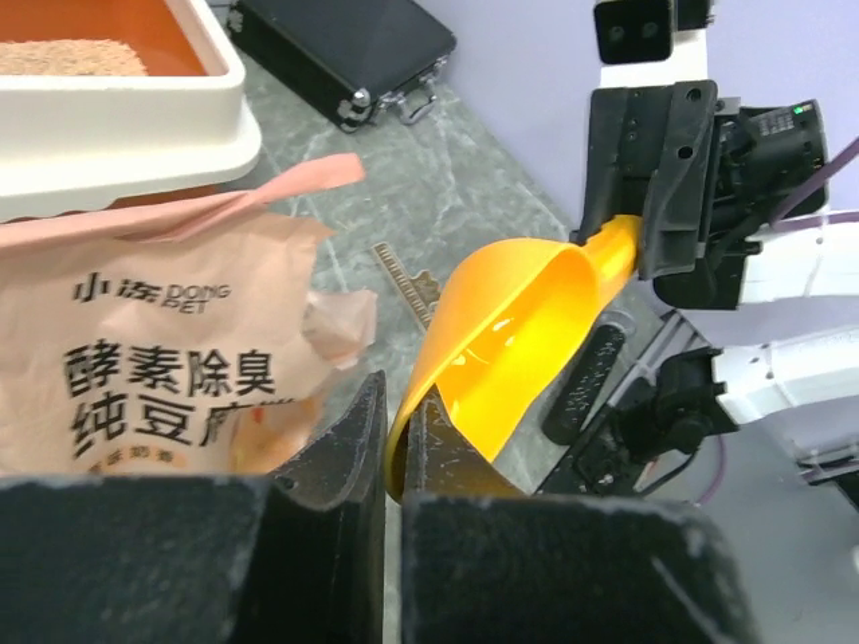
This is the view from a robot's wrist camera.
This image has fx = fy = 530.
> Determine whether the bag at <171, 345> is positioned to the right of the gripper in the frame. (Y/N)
N
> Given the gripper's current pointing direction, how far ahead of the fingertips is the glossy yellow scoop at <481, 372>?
28 millimetres
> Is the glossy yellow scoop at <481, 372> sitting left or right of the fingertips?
Right
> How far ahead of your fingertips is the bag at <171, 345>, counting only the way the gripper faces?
61 millimetres
